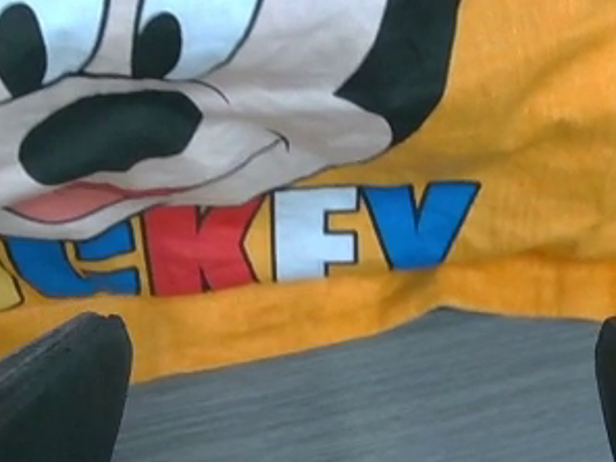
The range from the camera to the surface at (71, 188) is 35.6 cm.
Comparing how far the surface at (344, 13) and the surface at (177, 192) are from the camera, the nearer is the surface at (344, 13).
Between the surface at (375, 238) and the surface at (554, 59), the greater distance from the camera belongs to the surface at (375, 238).
